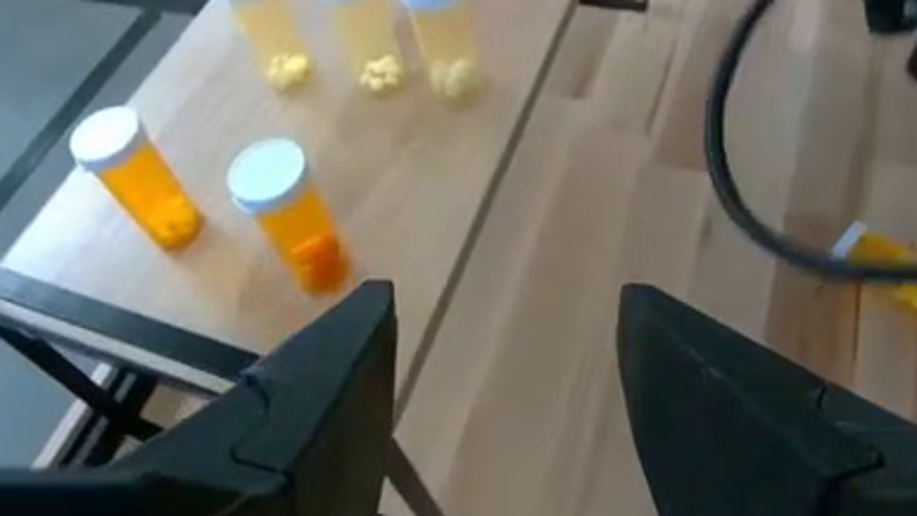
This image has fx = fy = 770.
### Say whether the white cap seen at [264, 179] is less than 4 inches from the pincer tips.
No

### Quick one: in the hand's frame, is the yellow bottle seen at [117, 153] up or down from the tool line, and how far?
1.0 inches down

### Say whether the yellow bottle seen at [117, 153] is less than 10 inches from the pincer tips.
Yes

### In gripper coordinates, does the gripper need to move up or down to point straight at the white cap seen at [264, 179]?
Down

